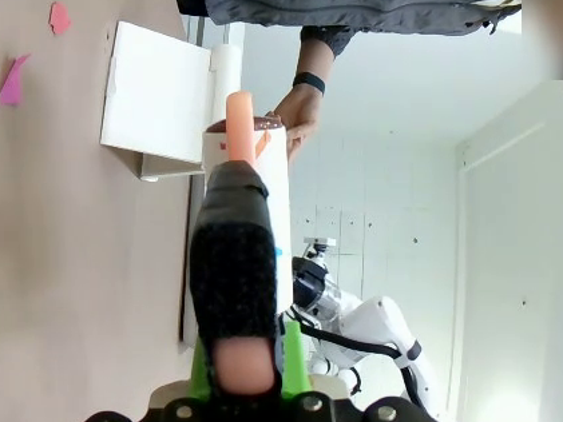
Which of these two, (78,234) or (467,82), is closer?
(78,234)

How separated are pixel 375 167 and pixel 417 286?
107.4 cm

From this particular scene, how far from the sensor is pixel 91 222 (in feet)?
1.080

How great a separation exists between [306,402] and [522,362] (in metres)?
3.359

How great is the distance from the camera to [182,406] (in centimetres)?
10.2

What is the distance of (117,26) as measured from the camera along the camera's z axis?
1.131 ft

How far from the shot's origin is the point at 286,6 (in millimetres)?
669

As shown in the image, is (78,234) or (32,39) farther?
(78,234)

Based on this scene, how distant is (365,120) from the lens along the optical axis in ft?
13.085

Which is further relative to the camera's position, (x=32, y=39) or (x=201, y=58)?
(x=201, y=58)

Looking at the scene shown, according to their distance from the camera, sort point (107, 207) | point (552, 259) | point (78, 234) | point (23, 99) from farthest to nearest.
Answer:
point (552, 259) > point (107, 207) > point (78, 234) > point (23, 99)

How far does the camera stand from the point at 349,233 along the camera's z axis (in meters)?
4.033

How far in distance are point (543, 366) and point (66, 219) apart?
10.232ft

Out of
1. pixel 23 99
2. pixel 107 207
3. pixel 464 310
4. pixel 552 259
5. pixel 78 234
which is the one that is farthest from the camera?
pixel 464 310

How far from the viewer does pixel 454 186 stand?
4.034 meters

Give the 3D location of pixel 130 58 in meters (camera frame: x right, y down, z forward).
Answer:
(-0.114, -0.118, 0.344)

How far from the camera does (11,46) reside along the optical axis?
0.196 meters

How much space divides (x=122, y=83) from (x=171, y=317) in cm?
40.4

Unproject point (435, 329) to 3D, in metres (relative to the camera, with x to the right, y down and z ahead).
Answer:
(1.307, 0.984, 3.856)

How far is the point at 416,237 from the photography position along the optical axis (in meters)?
4.013

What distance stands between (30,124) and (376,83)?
3478mm

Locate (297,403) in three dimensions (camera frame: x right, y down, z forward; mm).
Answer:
(4, 43, 101)

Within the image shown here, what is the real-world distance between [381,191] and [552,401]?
2216 millimetres
